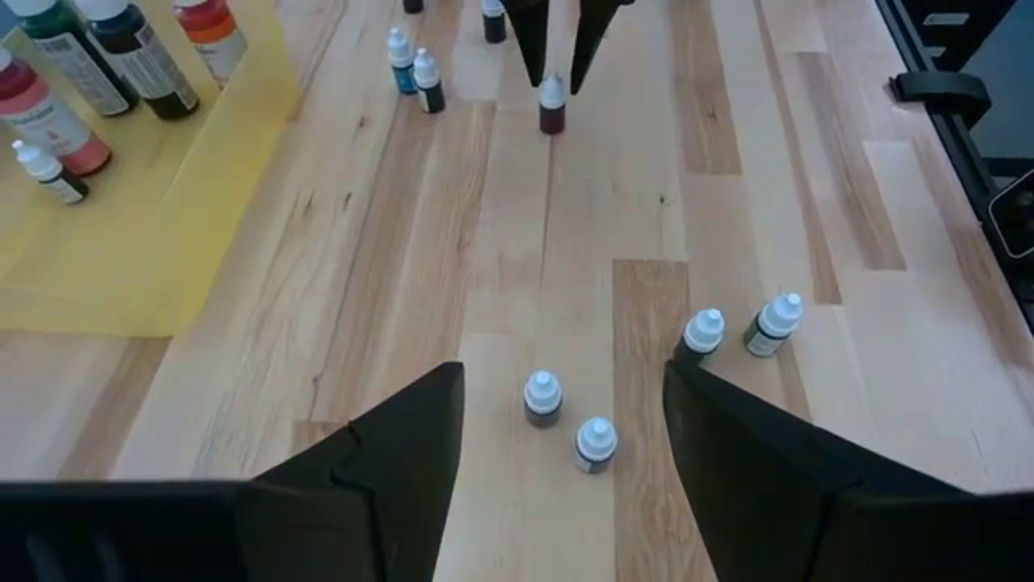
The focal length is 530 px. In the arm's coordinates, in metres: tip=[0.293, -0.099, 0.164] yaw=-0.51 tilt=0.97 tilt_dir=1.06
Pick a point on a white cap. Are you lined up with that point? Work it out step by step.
White cap: at (598, 435)
Going straight down, the gripper lands at: (543, 543)
Gap right in the picture ≈ 0.025 m
Gap up in the picture ≈ 0.036 m
Picture right, in the arm's axes = (cos(yaw), sin(yaw)) = (cos(-0.51), sin(-0.51)) = (0.873, -0.488)
Picture up, in the arm's axes = (-sin(yaw), cos(yaw)) = (0.488, 0.873)
Move = gap right × picture right + gap up × picture up = 0.025 × (0.873, -0.488) + 0.036 × (0.488, 0.873) = (0.039, 0.019) m
Target = tip + move = (0.293, -0.099) + (0.039, 0.019) = (0.332, -0.080) m
Length of the move = √(0.039² + 0.019²) = 0.043 m
Lined up (within 0.02 m)? 0.043 ≥ 0.02, so no
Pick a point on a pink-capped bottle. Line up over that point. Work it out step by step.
Pink-capped bottle: at (37, 112)
Going straight down, the gripper lands at: (543, 543)
Gap right in the picture ≈ -0.324 m
Gap up in the picture ≈ 0.247 m
Picture right, in the arm's axes = (cos(yaw), sin(yaw)) = (cos(-0.51), sin(-0.51)) = (0.873, -0.488)
Picture up, in the arm's axes = (-sin(yaw), cos(yaw)) = (0.488, 0.873)
Move = gap right × picture right + gap up × picture up = -0.324 × (0.873, -0.488) + 0.247 × (0.488, 0.873) = (-0.162, 0.374) m
Target = tip + move = (0.293, -0.099) + (-0.162, 0.374) = (0.131, 0.275) m
Length of the move = √((-0.162)² + 0.374²) = 0.408 m
Lined up before moving (within 0.02 m)? 0.408 ≥ 0.02, so no
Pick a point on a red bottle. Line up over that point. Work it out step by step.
Red bottle: at (217, 50)
Going straight down, the gripper lands at: (543, 543)
Gap right in the picture ≈ -0.230 m
Gap up in the picture ≈ 0.316 m
Picture right, in the arm's axes = (cos(yaw), sin(yaw)) = (cos(-0.51), sin(-0.51)) = (0.873, -0.488)
Picture up, in the arm's axes = (-sin(yaw), cos(yaw)) = (0.488, 0.873)
Move = gap right × picture right + gap up × picture up = -0.230 × (0.873, -0.488) + 0.316 × (0.488, 0.873) = (-0.047, 0.388) m
Target = tip + move = (0.293, -0.099) + (-0.047, 0.388) = (0.246, 0.289) m
Length of the move = √((-0.047)² + 0.388²) = 0.391 m
Lined up before moving (within 0.02 m)? 0.391 ≥ 0.02, so no
